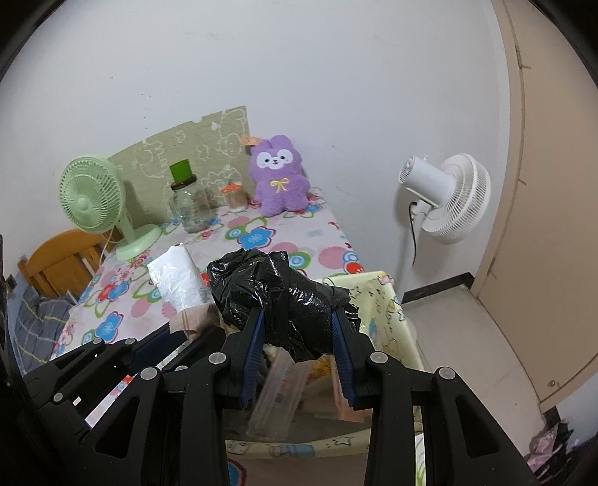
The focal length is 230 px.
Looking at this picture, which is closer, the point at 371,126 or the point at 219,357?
the point at 219,357

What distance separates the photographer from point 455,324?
94.9cm

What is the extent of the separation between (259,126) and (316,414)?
641 millimetres

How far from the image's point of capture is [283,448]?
0.103 m

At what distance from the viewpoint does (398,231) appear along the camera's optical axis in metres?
0.821

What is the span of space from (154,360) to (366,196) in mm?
736

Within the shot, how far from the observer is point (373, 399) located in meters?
0.063

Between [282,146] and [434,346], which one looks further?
[434,346]

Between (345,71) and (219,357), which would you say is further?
(345,71)

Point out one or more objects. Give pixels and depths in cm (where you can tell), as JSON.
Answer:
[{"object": "white roll", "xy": [176, 277], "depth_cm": 14.4}, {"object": "door", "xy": [553, 187]}, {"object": "crumpled black plastic bag", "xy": [284, 292], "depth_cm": 11.2}, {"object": "yellow patterned fabric bin", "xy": [389, 299], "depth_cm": 18.9}, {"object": "white standing fan", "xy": [445, 198], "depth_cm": 52.9}]

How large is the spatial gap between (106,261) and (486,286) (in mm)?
1679

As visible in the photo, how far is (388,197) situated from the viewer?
0.733m

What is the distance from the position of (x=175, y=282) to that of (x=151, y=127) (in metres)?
0.621

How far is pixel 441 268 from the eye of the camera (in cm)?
100.6

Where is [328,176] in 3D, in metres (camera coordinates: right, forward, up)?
(0.095, 0.667, 0.242)

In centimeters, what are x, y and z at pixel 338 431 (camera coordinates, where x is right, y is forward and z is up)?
(4.0, 17.0, -16.7)

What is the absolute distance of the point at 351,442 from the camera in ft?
0.331

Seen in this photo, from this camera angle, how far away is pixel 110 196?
0.397m
